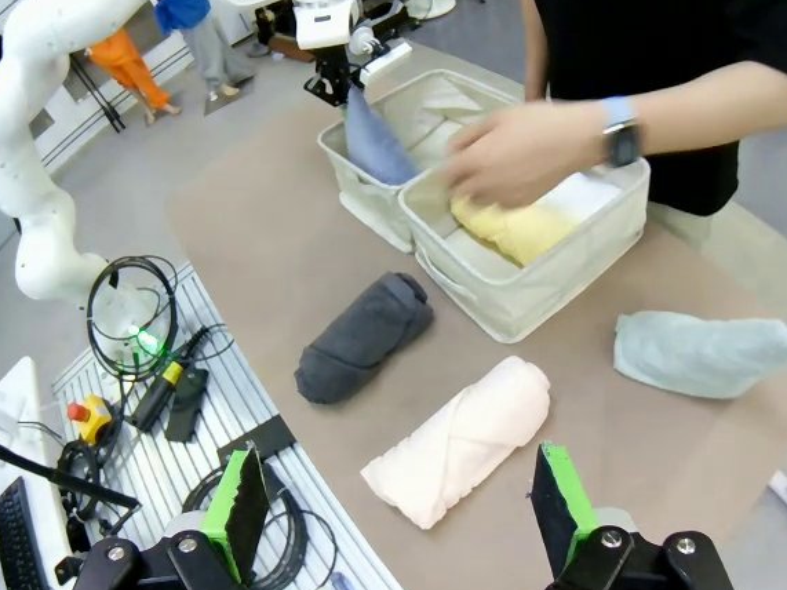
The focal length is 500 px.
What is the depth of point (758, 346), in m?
0.390
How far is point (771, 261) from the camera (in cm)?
152.8
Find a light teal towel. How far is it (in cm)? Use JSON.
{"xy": [674, 352], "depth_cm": 49.8}
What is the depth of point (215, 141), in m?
2.824
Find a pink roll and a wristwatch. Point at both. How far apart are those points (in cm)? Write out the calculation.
Pink roll: at (433, 469), depth ≈ 50.7 cm
Wristwatch: at (622, 131), depth ≈ 41.0 cm
Offset in the image plane ≈ 37.1 cm
Depth offset = 50.7 - 41.0 = 9.7 cm
Total distance = √(offset in the image plane² + depth offset²) = √(37.1² + 9.7²) = 38.3 cm
